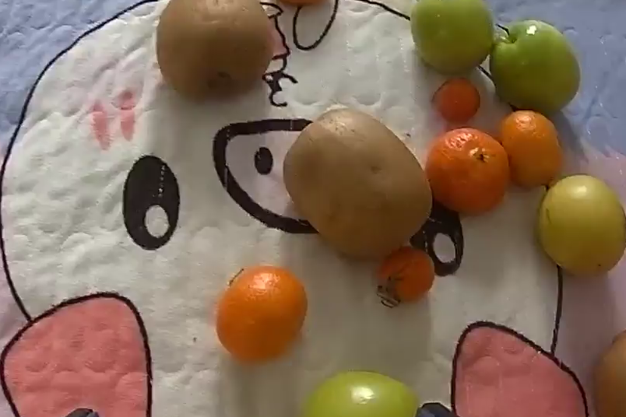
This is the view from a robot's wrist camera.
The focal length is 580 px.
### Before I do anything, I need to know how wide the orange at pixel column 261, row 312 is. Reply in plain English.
Edge to edge, the orange at pixel column 261, row 312 spans 3.5 centimeters.

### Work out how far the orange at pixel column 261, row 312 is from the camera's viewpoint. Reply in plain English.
The z-distance from the camera to the orange at pixel column 261, row 312 is 22.4 centimeters.

